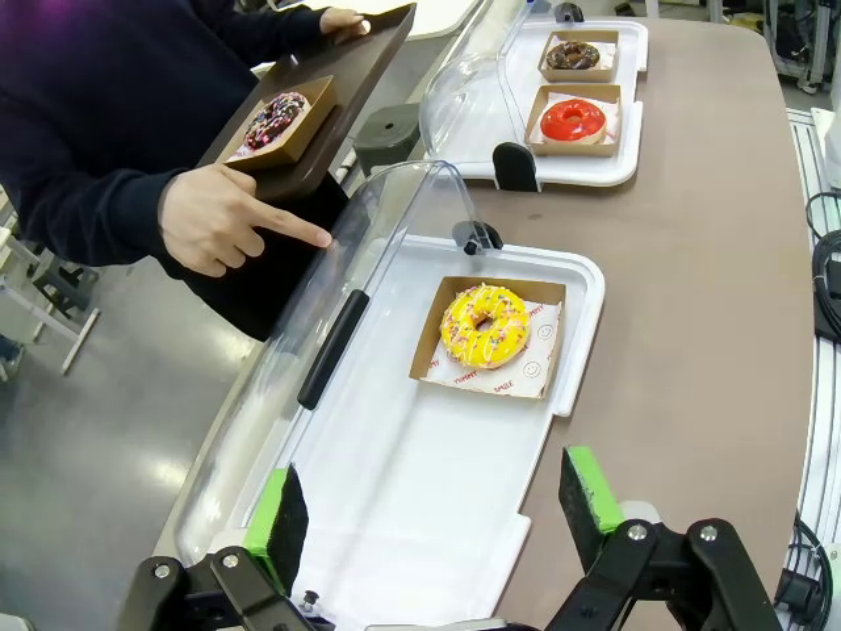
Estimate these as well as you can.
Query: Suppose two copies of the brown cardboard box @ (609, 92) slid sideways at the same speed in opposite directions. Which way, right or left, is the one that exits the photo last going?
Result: left
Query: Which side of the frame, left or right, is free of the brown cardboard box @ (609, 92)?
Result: left
